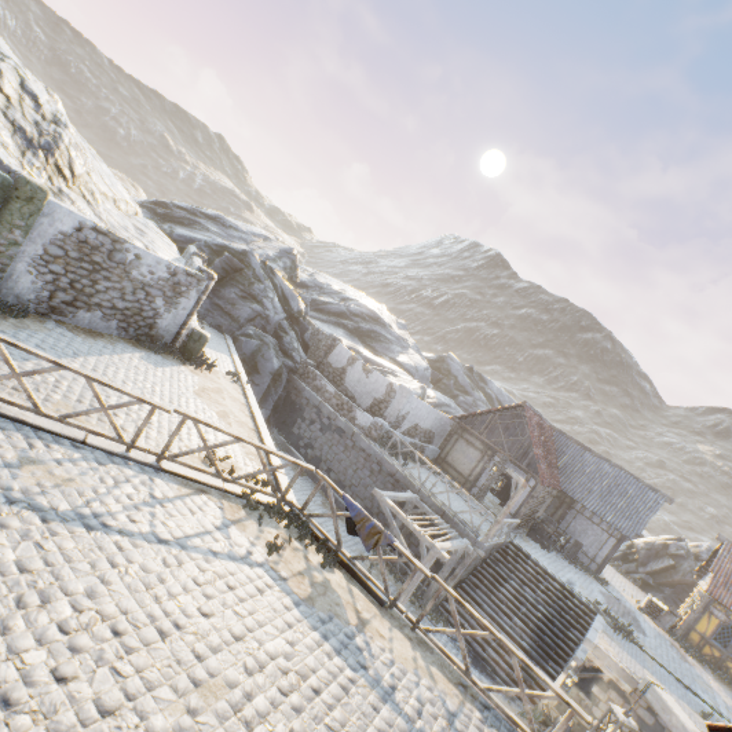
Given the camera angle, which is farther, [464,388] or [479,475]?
[464,388]

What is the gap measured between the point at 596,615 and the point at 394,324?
29.1m

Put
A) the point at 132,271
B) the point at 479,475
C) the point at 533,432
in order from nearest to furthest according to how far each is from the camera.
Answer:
the point at 132,271, the point at 533,432, the point at 479,475

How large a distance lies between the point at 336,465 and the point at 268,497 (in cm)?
1189

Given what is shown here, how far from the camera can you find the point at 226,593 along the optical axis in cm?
691

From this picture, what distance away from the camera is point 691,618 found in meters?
22.2

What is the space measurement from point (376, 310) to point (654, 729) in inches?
1309

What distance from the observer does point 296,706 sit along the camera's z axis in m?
5.81

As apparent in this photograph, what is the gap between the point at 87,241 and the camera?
12.2 metres

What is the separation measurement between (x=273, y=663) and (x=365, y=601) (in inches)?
122

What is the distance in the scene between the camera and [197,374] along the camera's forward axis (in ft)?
51.2

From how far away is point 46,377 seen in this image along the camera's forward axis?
9537 millimetres

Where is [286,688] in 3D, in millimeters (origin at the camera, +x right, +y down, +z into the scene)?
(-1070, 4389, 5969)

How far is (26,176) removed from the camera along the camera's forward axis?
1042 centimetres

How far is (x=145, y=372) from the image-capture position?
13.0 m

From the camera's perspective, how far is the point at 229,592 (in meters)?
6.97

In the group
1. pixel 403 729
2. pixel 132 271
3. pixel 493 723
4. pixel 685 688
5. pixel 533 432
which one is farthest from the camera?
pixel 533 432

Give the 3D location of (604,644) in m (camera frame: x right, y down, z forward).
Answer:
(8.43, 9.84, 15.35)

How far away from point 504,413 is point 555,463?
18.4 feet

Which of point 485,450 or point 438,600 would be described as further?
point 485,450

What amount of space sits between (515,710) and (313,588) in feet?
37.3

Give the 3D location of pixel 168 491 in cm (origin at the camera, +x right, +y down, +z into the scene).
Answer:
(-375, 240, 843)

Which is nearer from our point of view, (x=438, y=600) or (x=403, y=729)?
(x=403, y=729)
